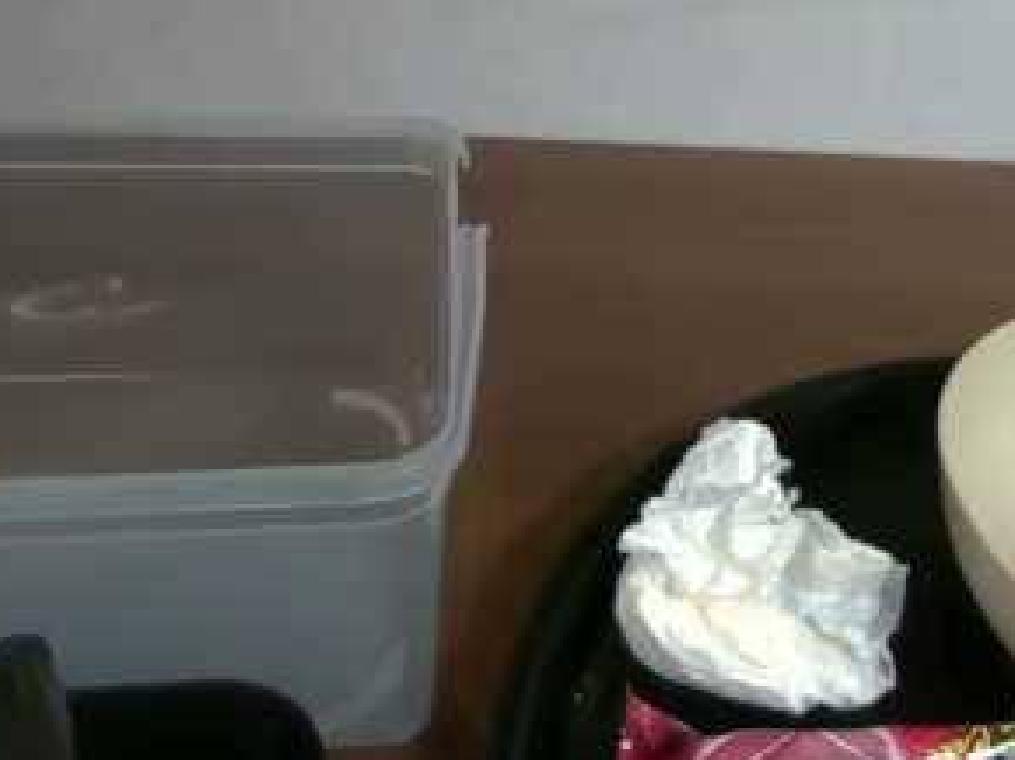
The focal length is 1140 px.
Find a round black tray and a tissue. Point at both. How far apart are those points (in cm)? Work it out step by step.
Round black tray: pixel (855, 415), depth ≈ 41.1 cm
Tissue: pixel (761, 600), depth ≈ 29.7 cm
Gap in the image plane ≈ 5.9 cm
Depth gap = 41.1 − 29.7 = 11.4 cm
Total distance = √(gap in the image plane² + depth gap²) = √(5.9² + 11.4²) = 12.8 cm
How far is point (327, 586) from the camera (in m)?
0.24
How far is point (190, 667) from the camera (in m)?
0.25
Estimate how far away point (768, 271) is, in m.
0.52
